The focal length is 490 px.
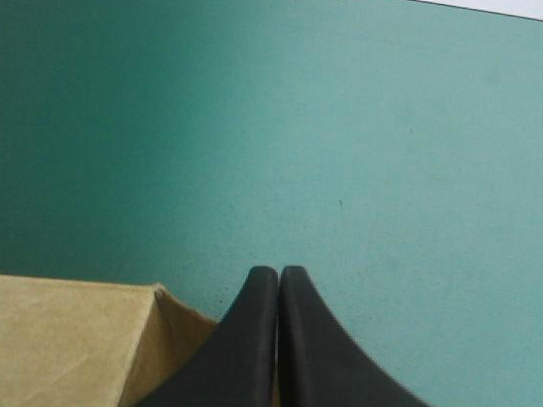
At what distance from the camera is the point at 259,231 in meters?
0.38

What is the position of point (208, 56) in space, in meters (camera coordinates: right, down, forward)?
(-0.058, -0.134, 0.438)

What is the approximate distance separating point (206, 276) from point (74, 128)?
0.17 meters

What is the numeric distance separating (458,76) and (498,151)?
0.08 metres

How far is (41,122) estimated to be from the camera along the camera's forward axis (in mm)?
414

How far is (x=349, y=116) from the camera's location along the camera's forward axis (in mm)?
414

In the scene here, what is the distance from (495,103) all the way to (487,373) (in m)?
0.22

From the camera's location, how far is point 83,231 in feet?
1.24

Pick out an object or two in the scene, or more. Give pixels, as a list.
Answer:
- box (45, 354)

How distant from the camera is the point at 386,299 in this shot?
35.9 centimetres

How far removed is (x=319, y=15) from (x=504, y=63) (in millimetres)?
172

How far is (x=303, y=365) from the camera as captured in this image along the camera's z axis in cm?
7.9

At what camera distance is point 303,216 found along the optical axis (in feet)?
1.25

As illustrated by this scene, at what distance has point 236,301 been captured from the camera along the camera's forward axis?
0.10 metres

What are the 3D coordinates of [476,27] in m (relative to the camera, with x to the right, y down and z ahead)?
(0.190, -0.164, 0.448)
